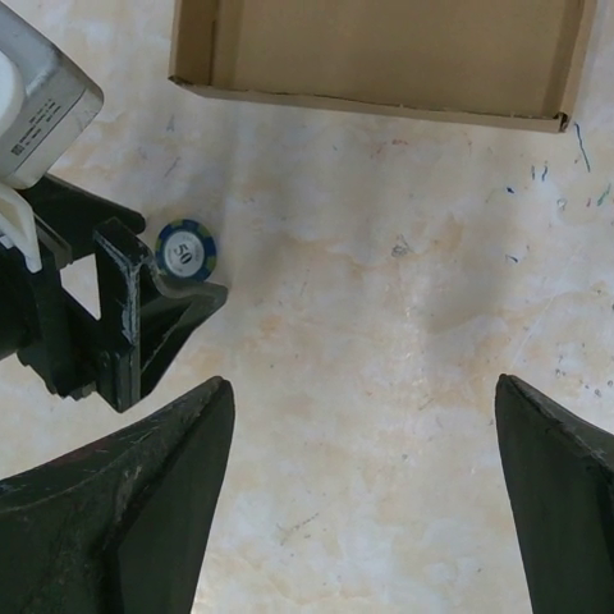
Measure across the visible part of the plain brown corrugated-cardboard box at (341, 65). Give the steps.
Physical size ≈ 20.0 cm
Opposite edges: (172, 65), (581, 65)
Size in the image = 581 - 172 = 409 px
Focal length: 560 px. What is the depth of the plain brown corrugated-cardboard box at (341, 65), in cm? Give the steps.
Distance from the camera = focal length · physical size / size in the image = 560 · 20.0 / 409 = 27.4 cm
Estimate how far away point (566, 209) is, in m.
0.27
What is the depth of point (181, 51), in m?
0.28
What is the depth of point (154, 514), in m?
0.09
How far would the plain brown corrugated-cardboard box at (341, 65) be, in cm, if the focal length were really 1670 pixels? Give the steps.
Distance from the camera = focal length · physical size / size in the image = 1670 · 20.0 / 409 = 81.7 cm
